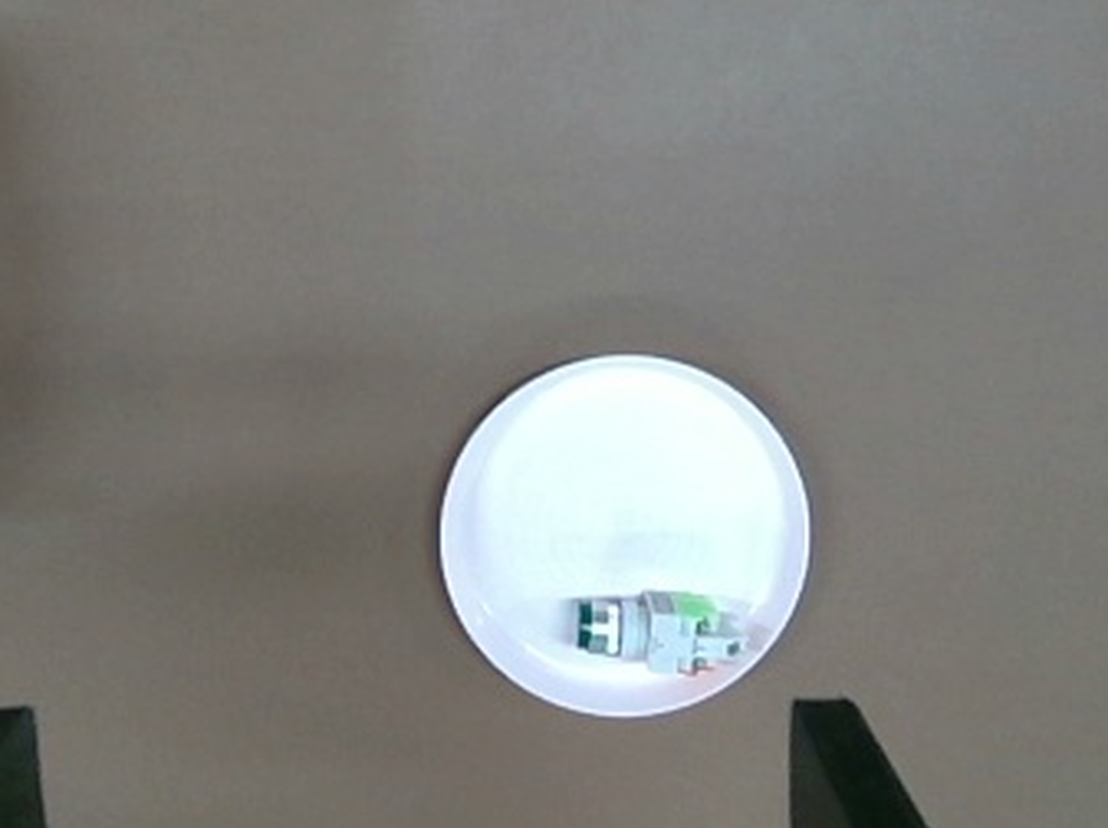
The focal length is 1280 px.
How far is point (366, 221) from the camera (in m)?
0.637
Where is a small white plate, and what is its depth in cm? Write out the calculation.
Location: (629, 474)
Edge pixels: (442, 535), (807, 535)
Size in the image = 807 − 442 = 365 px
Physical size ≈ 18.3 cm
Distance from the camera = focal length × physical size ÷ size in the image = 1280 × 18.3 ÷ 365 = 64.2 cm
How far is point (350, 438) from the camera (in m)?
0.646
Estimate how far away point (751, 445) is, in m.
0.638
